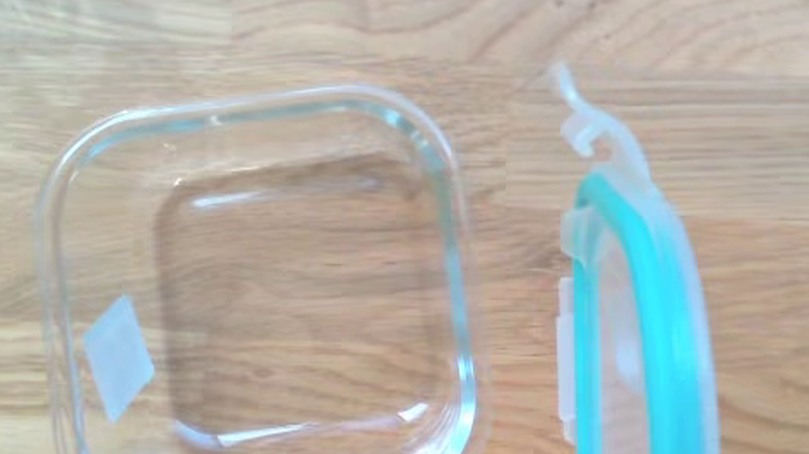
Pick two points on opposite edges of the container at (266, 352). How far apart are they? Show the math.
Actual span ≈ 15.0 cm
Edge pixels: (48, 341), (472, 289)
Span in pixels = √((472 − 48)² + (341 − 289)²) = 427 px
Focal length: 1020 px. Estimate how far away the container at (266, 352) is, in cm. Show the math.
Distance = focal length × actual span ÷ span in pixels = 1020 × 15.0 ÷ 427 = 35.8 cm
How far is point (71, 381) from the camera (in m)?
0.32
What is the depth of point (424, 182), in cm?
36.0
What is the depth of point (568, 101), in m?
0.36
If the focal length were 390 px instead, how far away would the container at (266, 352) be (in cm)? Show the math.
Distance = focal length × actual span ÷ span in pixels = 390 × 15.0 ÷ 427 = 13.7 cm
